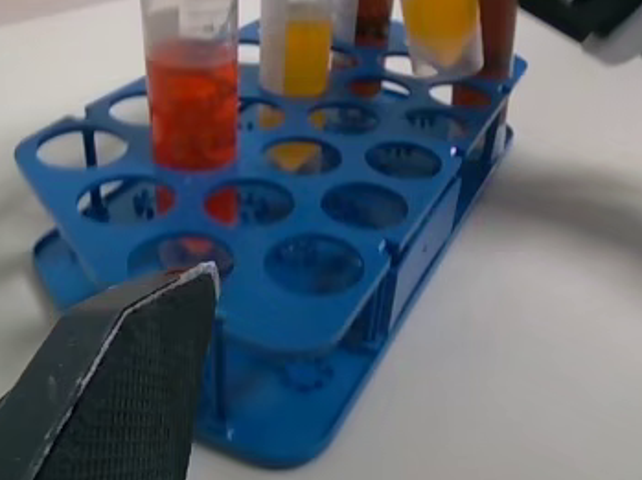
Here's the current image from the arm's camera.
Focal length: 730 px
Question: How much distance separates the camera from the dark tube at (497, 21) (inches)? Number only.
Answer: 12.3

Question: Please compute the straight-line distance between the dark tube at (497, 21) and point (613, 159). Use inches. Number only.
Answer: 4.1

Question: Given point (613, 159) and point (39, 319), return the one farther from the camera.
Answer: point (613, 159)

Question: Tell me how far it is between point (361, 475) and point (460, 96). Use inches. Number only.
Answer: 7.4

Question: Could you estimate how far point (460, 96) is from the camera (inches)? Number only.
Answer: 12.7

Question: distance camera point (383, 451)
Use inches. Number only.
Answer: 8.1

